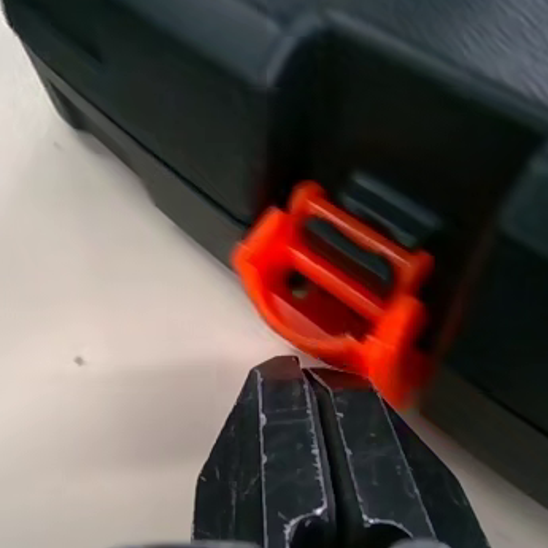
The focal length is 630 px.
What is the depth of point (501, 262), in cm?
7.2
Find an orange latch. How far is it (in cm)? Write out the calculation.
Pixel: (353, 323)
Endpoints: (251, 230), (419, 337)
Size in pixels = sqrt((419 - 251)**2 + (337 - 230)**2) = 199 px
Real size ~ 3.1 cm
Depth = focal length * real size / size in pixels = 630 * 3.1 / 199 = 9.8 cm
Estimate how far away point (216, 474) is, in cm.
7.2
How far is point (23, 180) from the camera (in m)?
0.17
